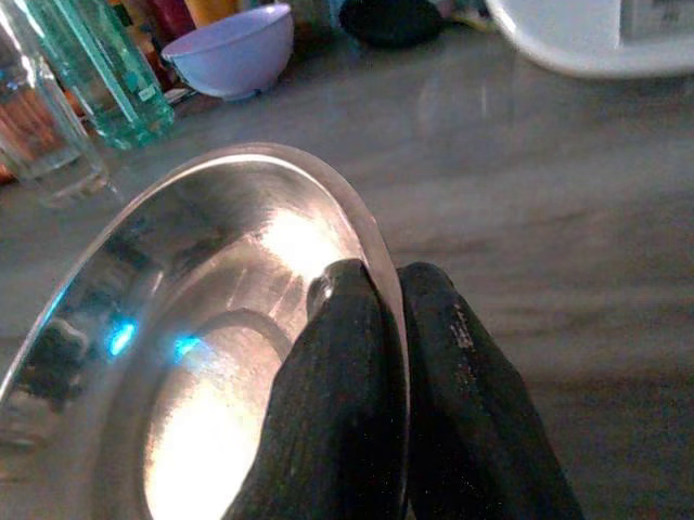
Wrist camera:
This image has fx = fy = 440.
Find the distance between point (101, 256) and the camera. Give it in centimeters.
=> 16.9 centimeters
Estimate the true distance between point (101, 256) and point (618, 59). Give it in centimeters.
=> 24.2 centimeters
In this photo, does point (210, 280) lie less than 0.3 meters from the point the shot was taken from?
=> yes
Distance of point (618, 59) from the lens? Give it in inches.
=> 8.1 inches
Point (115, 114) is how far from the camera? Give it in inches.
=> 15.4 inches
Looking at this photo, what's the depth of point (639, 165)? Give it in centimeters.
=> 17.8 centimeters
